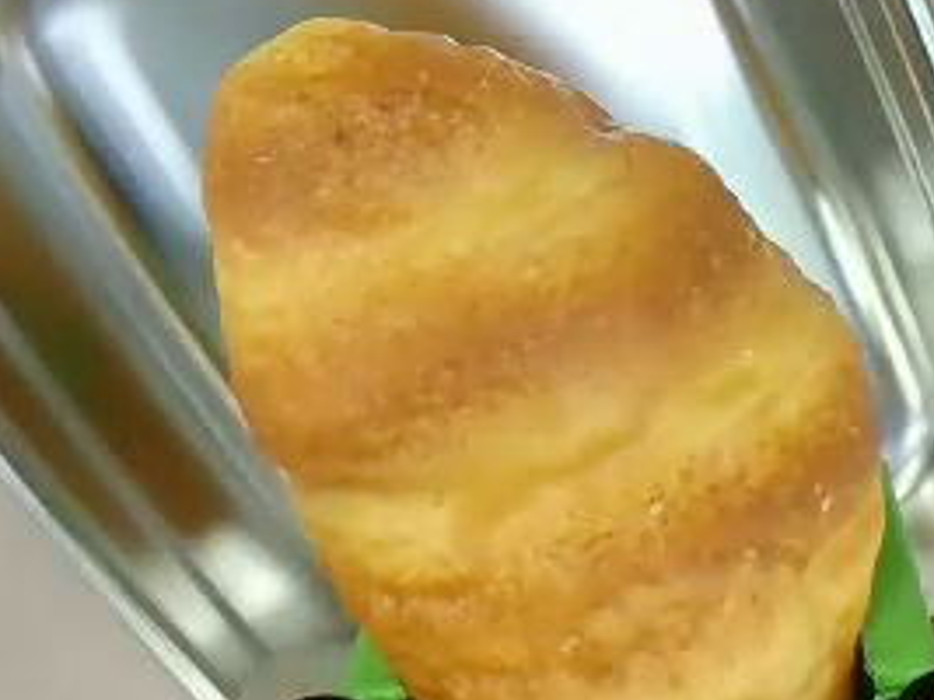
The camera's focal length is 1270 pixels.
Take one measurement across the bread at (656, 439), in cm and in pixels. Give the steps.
Actual span ~ 5.2 cm
Endpoints: (341, 596), (855, 341)
Span in pixels = sqrt((855 - 341)**2 + (596 - 341)**2) = 574 px
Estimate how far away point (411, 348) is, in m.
0.101
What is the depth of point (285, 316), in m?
0.101
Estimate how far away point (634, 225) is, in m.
0.104
